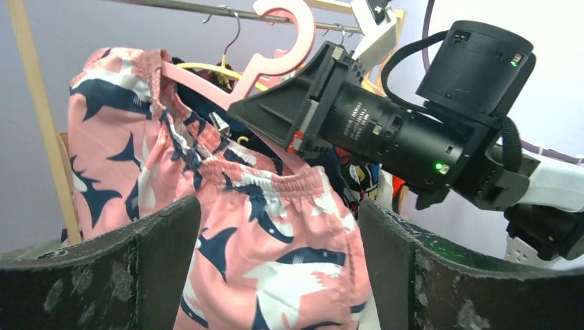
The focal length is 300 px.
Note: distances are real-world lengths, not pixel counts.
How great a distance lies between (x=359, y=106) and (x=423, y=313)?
0.627 ft

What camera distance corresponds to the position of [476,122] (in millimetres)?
222

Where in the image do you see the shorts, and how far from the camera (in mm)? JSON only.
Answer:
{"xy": [124, 137], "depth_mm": 346}

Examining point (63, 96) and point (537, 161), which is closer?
point (537, 161)

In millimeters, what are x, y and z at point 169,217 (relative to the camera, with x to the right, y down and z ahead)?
(-46, 19, 111)

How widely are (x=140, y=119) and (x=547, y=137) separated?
2.845 ft

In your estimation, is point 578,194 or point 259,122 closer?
point 259,122

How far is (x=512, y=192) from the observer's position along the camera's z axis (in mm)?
252

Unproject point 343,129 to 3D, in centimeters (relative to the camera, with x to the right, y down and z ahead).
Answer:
(4.4, -3.1, 24.9)

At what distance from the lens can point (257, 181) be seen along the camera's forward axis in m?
0.284

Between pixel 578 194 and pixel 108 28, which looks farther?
pixel 108 28

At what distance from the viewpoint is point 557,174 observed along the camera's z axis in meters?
0.306

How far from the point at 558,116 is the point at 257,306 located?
31.74 inches

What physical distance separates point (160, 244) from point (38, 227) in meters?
0.801

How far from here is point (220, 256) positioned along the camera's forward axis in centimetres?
29.0

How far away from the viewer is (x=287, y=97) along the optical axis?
0.893ft

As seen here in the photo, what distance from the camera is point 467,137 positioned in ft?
0.738

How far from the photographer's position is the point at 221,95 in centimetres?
31.0

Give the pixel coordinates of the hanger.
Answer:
(305, 32)
